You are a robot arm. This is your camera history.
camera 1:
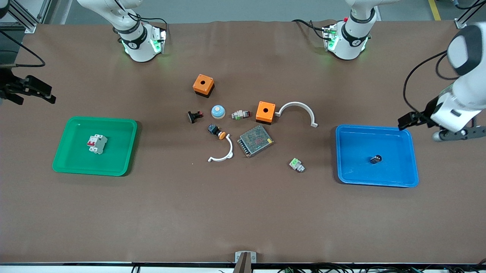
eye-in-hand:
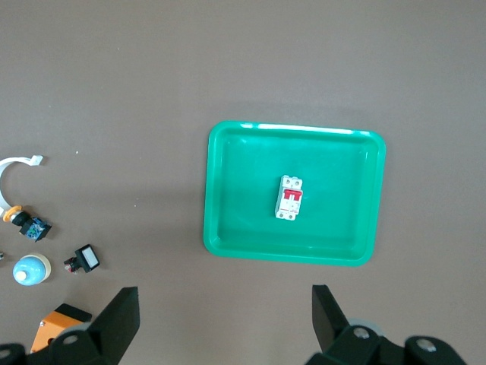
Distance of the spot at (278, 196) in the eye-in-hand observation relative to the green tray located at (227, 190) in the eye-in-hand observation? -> Looks like 4.0 inches.
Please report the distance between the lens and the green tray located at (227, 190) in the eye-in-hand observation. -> Close to 23.3 inches.
